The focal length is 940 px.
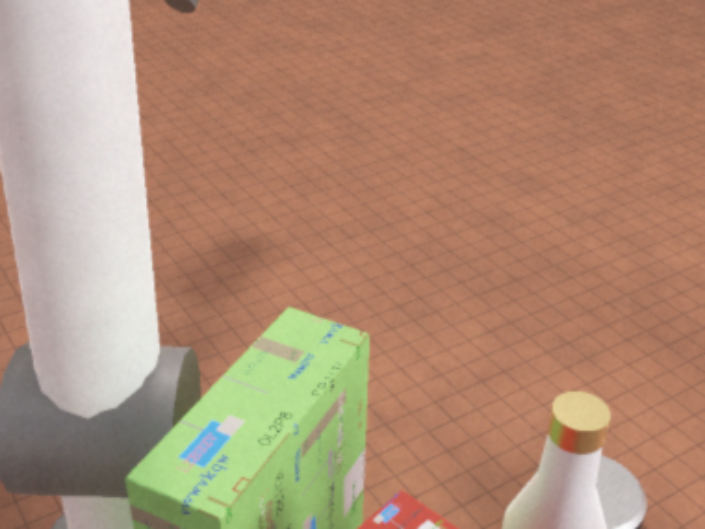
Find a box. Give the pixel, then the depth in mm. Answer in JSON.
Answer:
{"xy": [253, 516], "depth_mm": 489}

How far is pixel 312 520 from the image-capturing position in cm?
57.5

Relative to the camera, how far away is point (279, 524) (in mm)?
526

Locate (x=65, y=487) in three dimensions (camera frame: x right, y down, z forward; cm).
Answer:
(-16.9, 13.2, 55.4)

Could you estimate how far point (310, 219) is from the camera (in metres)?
1.078

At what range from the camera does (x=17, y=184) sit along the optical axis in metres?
0.479

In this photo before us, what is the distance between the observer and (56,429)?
1.766 feet

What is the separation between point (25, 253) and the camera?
499 millimetres

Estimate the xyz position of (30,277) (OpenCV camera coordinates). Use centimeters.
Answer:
(-17.3, 0.7, 50.5)

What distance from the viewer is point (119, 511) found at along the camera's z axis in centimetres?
58.1

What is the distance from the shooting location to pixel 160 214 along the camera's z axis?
1081 mm
